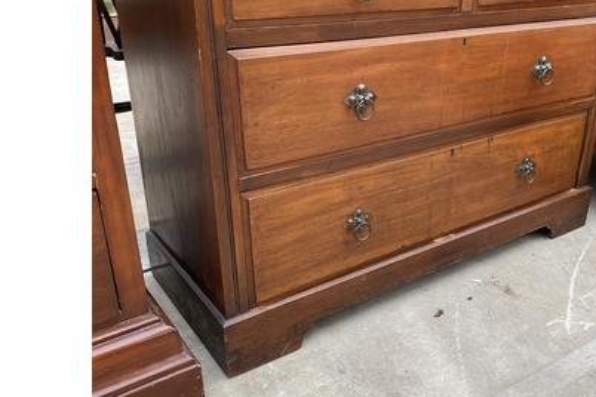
Straight-line distance, the wooden plinth base seen at (347, 289) to the dark wooden furniture piece seen at (353, 85): 0.5 m.
The depth of the dark wooden furniture piece seen at (353, 85) is 1.6 m.
